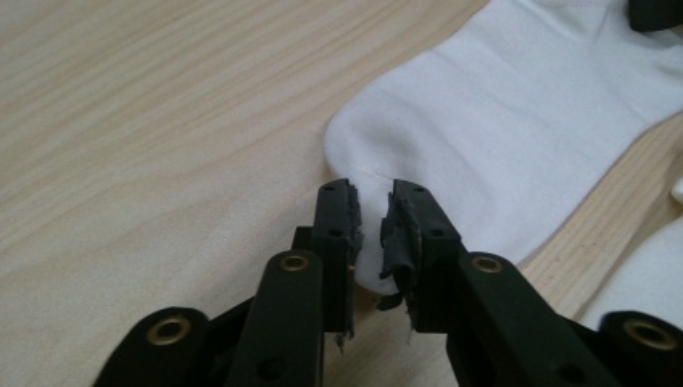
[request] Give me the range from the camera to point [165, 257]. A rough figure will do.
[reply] 0.11 m
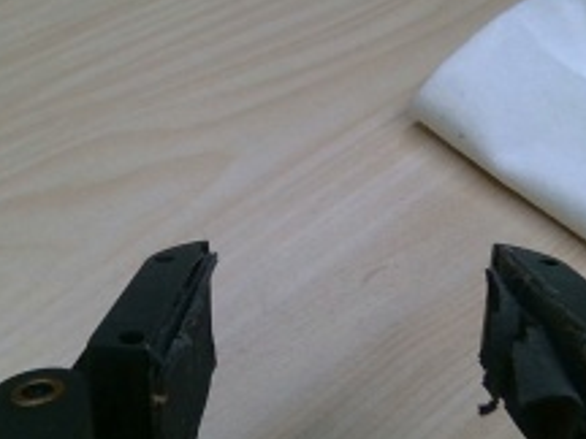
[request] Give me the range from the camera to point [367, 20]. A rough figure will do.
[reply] 0.24 m
